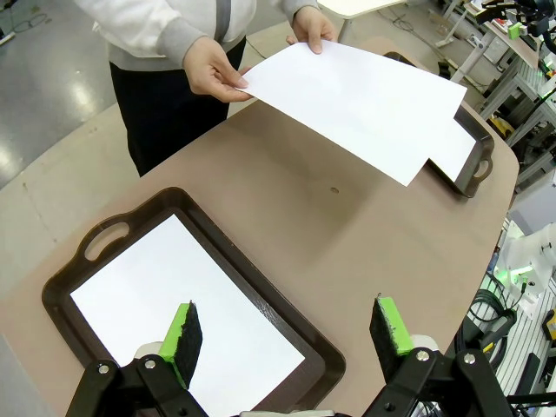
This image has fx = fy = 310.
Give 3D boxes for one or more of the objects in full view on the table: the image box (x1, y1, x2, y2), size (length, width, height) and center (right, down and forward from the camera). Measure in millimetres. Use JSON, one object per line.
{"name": "brown plastic tray", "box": [43, 188, 346, 413], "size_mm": [416, 294, 23], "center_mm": [-137, 177, 401]}

